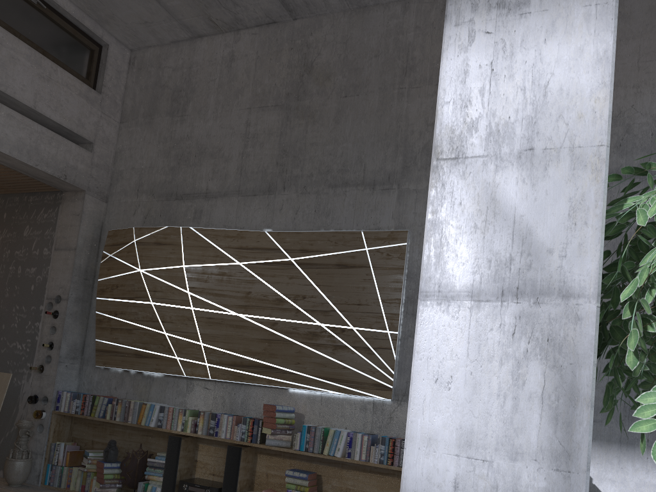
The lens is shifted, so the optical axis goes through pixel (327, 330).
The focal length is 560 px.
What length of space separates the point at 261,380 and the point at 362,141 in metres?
2.47

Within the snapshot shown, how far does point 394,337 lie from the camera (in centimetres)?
493

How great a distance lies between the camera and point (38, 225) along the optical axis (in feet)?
21.4

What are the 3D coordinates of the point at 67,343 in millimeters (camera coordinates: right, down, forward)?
(-2864, 144, 6179)

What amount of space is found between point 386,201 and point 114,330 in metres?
3.19

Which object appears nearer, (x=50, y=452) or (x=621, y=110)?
(x=621, y=110)

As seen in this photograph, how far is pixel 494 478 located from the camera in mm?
1261

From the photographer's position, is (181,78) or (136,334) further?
(181,78)

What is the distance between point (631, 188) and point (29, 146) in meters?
5.79

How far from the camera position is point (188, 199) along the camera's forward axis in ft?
20.0

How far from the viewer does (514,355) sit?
1.28m

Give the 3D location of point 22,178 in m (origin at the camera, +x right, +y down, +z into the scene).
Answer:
(-3.32, -1.65, 6.10)

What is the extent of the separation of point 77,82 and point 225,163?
6.15ft

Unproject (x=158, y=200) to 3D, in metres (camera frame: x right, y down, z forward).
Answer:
(-1.89, -1.45, 6.27)

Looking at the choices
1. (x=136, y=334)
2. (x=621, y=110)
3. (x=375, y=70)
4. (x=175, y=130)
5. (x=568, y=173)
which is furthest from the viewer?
(x=175, y=130)

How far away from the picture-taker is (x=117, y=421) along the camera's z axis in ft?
18.7

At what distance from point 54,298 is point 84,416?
1.40 m

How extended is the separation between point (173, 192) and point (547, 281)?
5567mm

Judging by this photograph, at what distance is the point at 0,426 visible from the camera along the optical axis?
20.7 ft

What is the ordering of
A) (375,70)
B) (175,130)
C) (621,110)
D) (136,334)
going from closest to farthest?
(621,110)
(375,70)
(136,334)
(175,130)

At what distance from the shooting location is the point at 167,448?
542 cm

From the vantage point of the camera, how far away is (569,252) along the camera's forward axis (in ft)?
4.15
